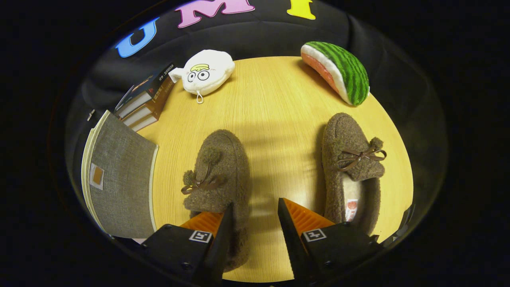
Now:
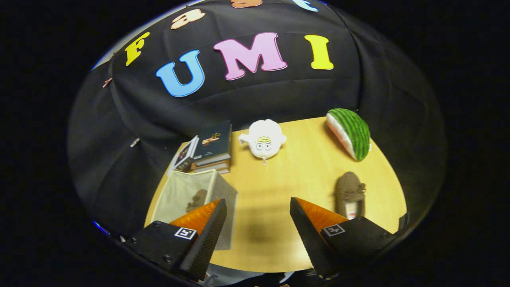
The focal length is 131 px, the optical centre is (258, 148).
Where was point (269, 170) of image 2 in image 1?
[204, 110]
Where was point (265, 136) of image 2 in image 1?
[202, 63]
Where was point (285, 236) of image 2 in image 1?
hidden
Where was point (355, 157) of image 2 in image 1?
[347, 98]
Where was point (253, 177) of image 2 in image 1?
[180, 125]
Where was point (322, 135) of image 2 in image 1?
[296, 72]
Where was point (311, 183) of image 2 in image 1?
[271, 130]
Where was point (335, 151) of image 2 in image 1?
[314, 88]
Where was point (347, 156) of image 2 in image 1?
[335, 97]
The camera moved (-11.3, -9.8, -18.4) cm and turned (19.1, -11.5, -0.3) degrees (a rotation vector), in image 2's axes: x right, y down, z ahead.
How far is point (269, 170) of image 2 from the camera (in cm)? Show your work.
In image 1: (204, 110)
Lens distortion: too large to triangulate
Depth by eye: about 51.5 cm
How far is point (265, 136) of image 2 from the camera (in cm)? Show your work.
In image 1: (202, 63)
Lens distortion: too large to triangulate
Depth by eye: about 52.8 cm
